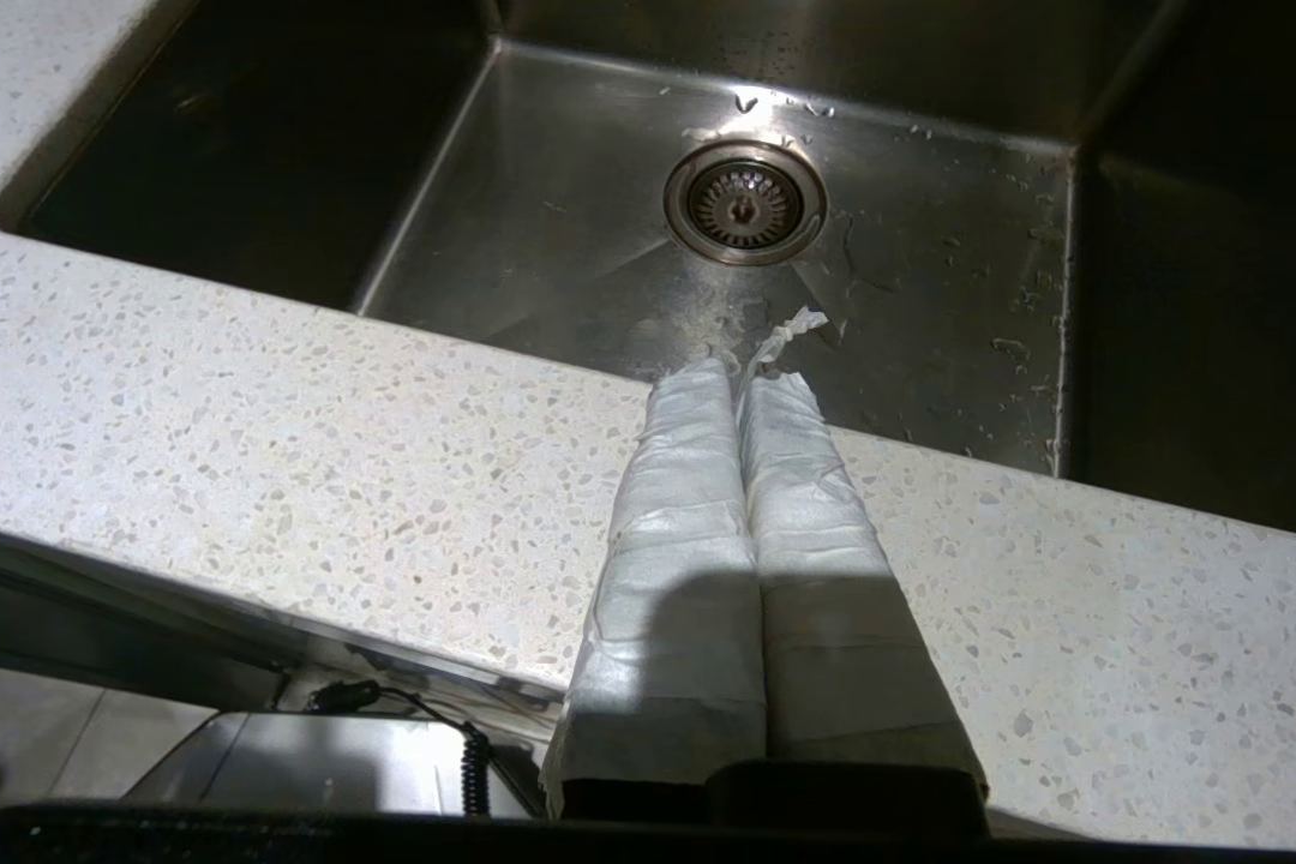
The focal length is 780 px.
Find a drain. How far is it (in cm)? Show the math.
Location: (745, 190)
Endpoints: (665, 203), (823, 203)
Size in pixels = 823 − 665 = 158 px
Real size ≈ 11.1 cm
Distance from the camera = focal length × real size ÷ size in pixels = 780 × 11.1 ÷ 158 = 54.8 cm
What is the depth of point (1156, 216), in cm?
42.7
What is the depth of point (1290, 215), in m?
0.322
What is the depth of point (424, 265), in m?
0.529
